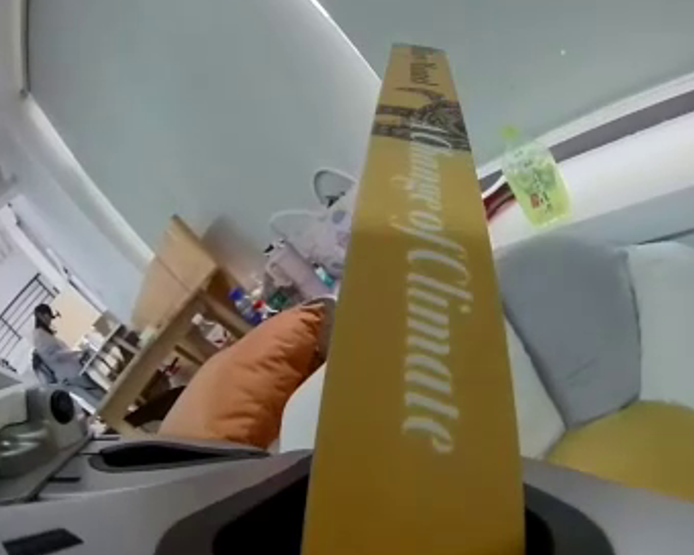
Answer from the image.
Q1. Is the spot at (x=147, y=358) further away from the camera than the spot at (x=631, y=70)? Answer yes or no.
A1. Yes.

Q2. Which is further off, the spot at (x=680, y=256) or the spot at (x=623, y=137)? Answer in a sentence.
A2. The spot at (x=623, y=137) sits farther back.

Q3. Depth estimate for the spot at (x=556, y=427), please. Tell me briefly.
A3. About 15.8 inches.

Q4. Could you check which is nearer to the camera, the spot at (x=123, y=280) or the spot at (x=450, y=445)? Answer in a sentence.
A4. The spot at (x=450, y=445) is the nearer one.

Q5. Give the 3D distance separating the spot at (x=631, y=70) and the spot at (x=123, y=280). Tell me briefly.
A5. Around 106.8 inches, point to point.

